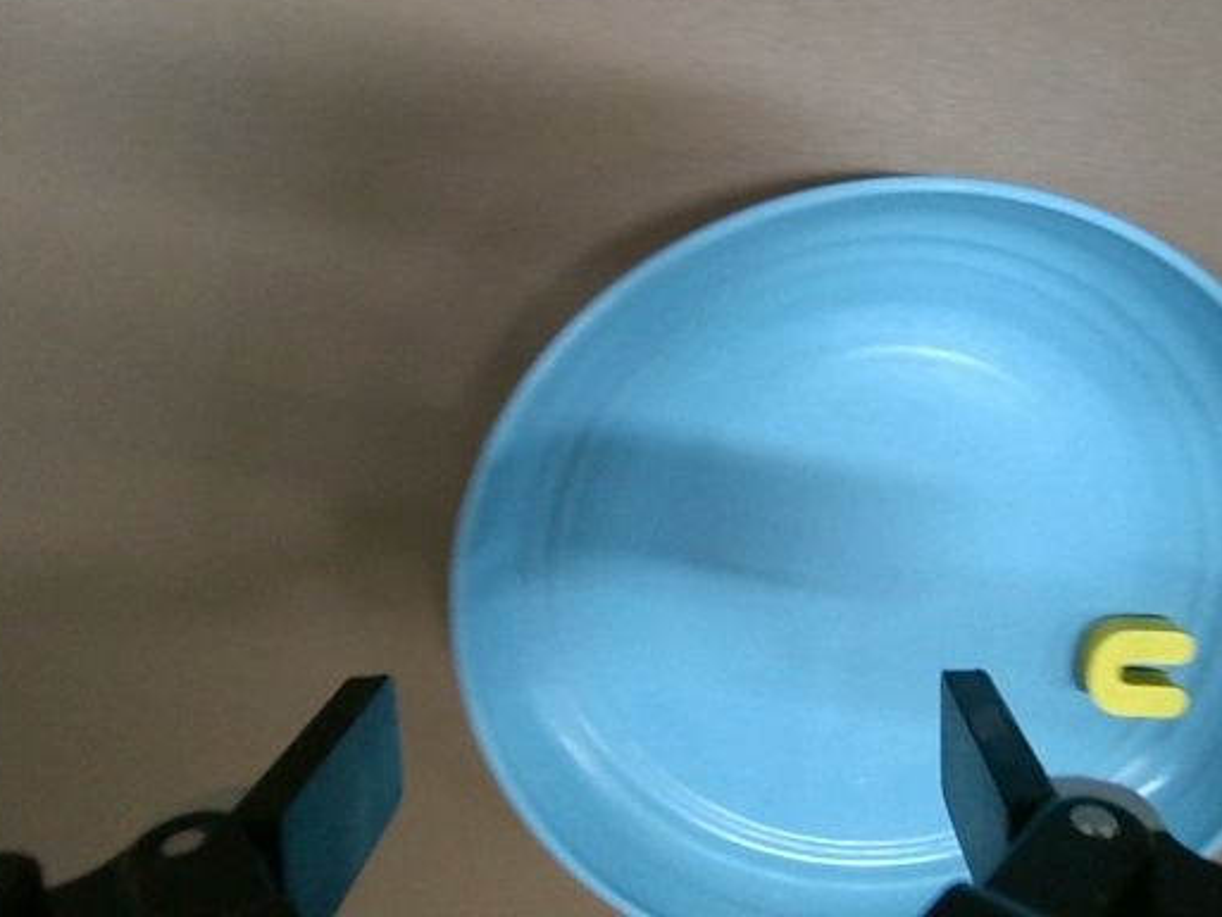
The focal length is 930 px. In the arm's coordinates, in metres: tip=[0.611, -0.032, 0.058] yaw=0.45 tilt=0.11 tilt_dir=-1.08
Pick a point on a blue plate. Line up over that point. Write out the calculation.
Blue plate: at (894, 429)
Spot straight below the gripper: (682, 548)
Offset right in the picture ~ 0.049 m
Offset up in the picture ~ 0.028 m
Picture right, in the arm's axes = (cos(yaw), sin(yaw)) = (cos(0.45), sin(0.45)) = (0.900, 0.435)
Picture up, in the arm's axes = (-sin(yaw), cos(yaw)) = (-0.435, 0.900)
Move = offset right * picture right + offset up * picture up = 0.049 * (0.900, 0.435) + 0.028 * (-0.435, 0.900) = (0.032, 0.047) m
Goal = tip + move = (0.611, -0.032) + (0.032, 0.047) = (0.643, 0.015) m
Distance to move = sqrt(0.032**2 + 0.047**2) = 0.057 m
Lined up to begin with (within 0.02 m)? 0.057 >= 0.02, so no
